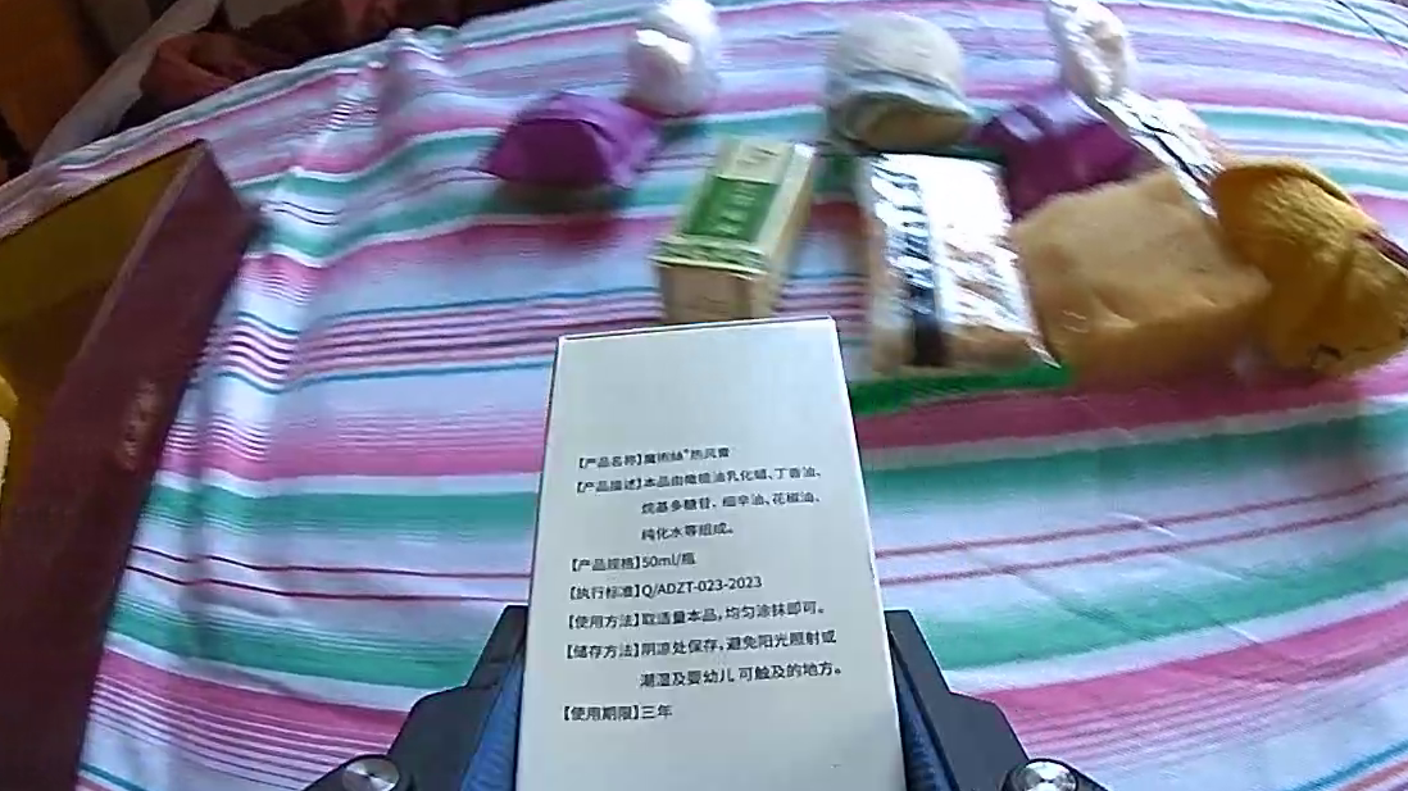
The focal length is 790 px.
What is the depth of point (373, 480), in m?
0.220
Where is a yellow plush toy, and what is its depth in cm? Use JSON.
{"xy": [1318, 267], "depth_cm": 17.5}
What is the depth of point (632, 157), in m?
0.286
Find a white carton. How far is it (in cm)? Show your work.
Location: (703, 600)
Edges: (529, 629), (882, 606)
Apparent size = √((882 - 529)² + (629 - 606)²) = 354 px
Actual size ≈ 4.9 cm
Distance = focal length × actual size / apparent size = 790 × 4.9 / 354 = 10.9 cm
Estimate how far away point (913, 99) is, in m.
0.259
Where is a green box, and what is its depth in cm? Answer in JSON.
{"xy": [737, 222], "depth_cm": 22.8}
